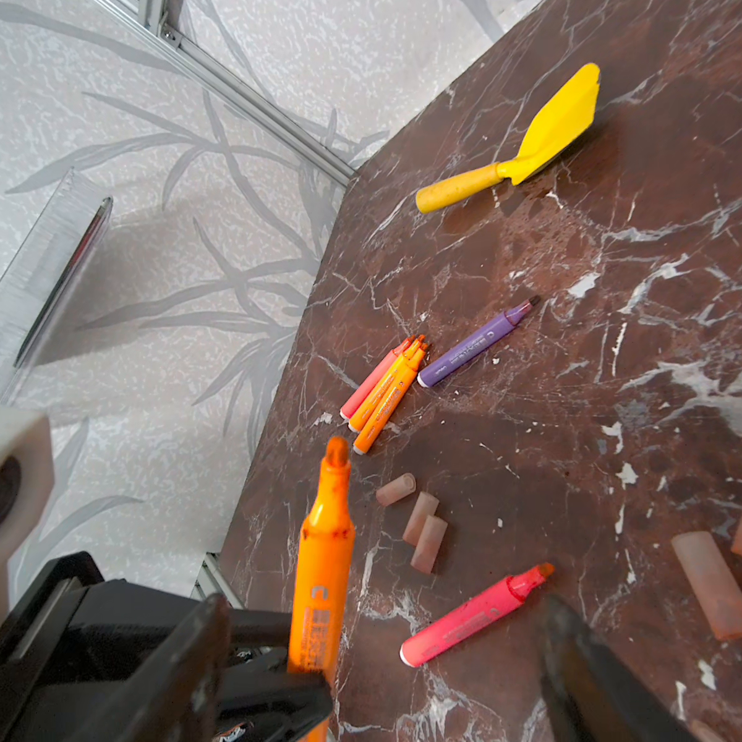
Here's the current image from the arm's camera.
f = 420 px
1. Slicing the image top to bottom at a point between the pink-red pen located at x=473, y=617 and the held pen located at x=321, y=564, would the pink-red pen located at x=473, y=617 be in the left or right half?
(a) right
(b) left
a
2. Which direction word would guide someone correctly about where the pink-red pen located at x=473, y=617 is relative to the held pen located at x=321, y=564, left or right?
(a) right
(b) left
a
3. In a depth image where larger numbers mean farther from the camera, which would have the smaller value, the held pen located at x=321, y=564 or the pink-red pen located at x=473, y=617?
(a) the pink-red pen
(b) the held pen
b
